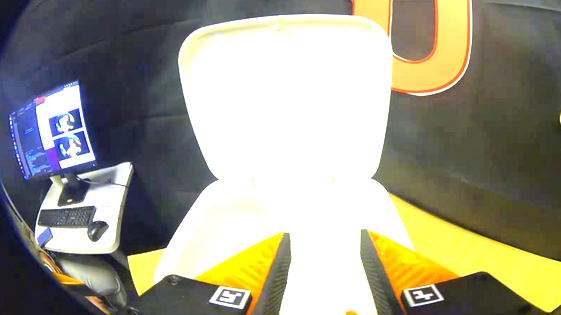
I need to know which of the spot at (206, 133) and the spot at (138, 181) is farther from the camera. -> spot at (138, 181)
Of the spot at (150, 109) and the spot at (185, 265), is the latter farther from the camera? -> no
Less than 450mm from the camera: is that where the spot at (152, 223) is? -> no
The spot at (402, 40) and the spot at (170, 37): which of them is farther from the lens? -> spot at (170, 37)
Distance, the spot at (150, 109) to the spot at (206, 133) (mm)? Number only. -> 714
